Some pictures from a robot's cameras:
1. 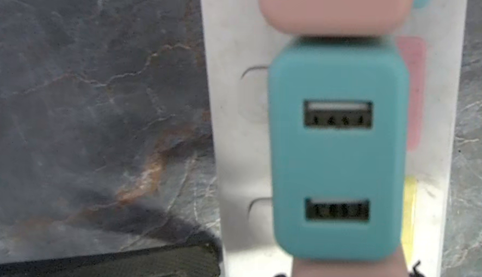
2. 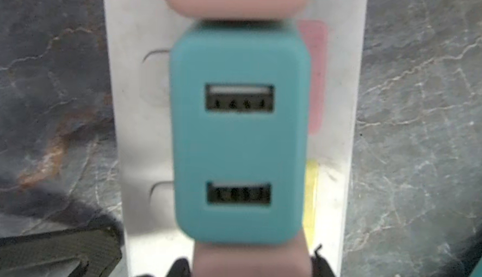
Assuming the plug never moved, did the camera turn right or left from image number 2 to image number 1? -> left
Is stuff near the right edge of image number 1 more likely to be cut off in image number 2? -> no
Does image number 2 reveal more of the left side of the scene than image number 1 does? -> no
